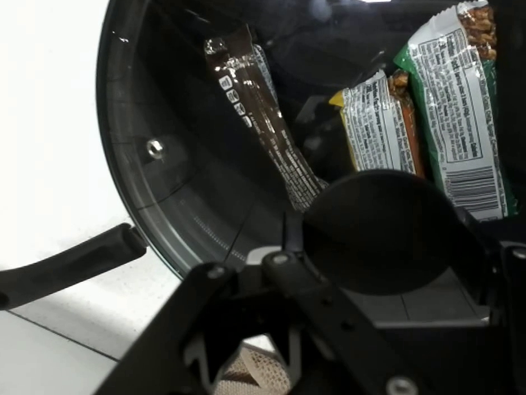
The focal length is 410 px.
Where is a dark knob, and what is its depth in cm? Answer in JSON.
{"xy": [380, 232], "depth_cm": 15.5}
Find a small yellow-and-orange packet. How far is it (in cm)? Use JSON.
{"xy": [377, 124], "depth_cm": 23.4}
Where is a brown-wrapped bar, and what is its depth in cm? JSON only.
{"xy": [268, 113], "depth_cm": 24.5}
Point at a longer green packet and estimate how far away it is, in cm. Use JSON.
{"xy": [459, 113], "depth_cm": 22.0}
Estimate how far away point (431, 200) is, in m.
0.151
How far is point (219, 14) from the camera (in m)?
0.248
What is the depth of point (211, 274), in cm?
11.3
